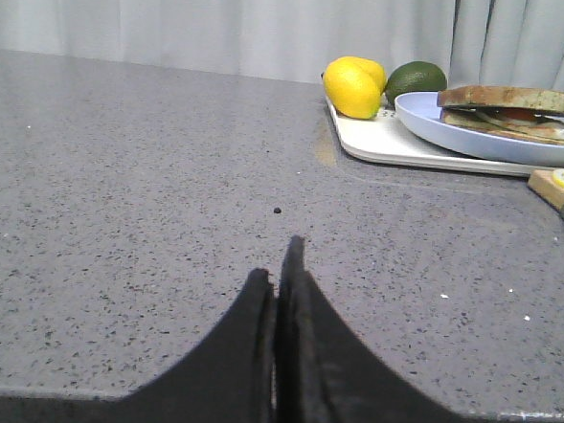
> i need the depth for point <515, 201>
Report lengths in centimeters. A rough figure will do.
~40 centimeters
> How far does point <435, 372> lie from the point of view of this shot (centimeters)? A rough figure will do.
~21 centimeters
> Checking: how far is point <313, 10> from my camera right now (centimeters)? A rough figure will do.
~71 centimeters
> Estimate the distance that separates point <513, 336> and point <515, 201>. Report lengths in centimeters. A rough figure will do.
~19 centimeters
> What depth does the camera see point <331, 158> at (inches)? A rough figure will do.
~18 inches
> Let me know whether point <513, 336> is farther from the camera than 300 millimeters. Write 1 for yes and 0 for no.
0
